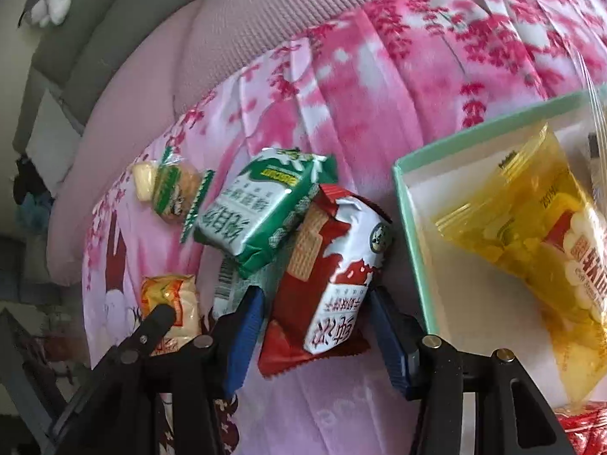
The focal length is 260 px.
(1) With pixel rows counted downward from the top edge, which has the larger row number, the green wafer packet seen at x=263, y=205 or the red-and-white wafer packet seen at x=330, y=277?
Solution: the red-and-white wafer packet
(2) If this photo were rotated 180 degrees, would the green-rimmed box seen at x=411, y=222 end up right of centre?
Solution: no
